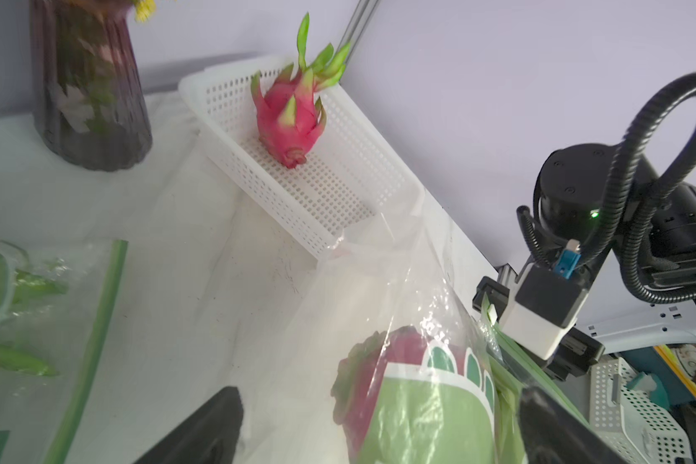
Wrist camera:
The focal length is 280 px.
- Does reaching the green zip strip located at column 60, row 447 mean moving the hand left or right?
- Left, judging by the image.
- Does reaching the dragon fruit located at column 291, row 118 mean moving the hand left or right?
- Left, judging by the image.
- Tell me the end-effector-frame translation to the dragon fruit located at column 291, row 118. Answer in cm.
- Move 14.5 cm left, 5.3 cm up and 41.4 cm forward.
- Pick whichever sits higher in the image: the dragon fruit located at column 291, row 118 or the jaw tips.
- In the image, the dragon fruit located at column 291, row 118 appears higher than the jaw tips.
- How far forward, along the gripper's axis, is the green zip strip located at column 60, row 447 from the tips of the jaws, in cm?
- Estimated 6.9 cm.
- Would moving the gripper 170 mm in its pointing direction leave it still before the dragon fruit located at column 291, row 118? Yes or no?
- Yes.
